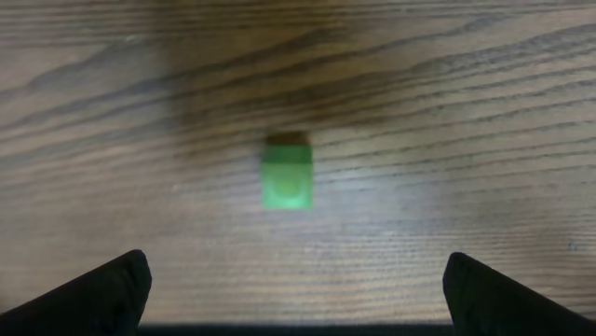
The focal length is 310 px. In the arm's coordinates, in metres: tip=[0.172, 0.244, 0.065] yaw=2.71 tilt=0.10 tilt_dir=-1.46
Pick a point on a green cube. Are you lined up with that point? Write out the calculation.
Green cube: pixel (287, 177)
Where the gripper would land: (305, 186)
Offset right in the image ≈ -0.009 m
Offset up in the image ≈ 0.005 m
Image right, in the arm's axes = (cos(yaw), sin(yaw)) = (cos(2.71), sin(2.71)) = (-0.908, 0.418)
Image up, in the arm's axes = (-sin(yaw), cos(yaw)) = (-0.418, -0.908)
Move = offset right * image right + offset up * image up = -0.009 * (-0.908, 0.418) + 0.005 * (-0.418, -0.908) = (0.006, -0.008) m
Target = tip + move = (0.172, 0.244) + (0.006, -0.008) = (0.178, 0.236) m
Length of the move = sqrt(0.006^2 + (-0.008)^2) = 0.010 m
Lined up (within 0.02 m)? 0.010 < 0.02, so yes
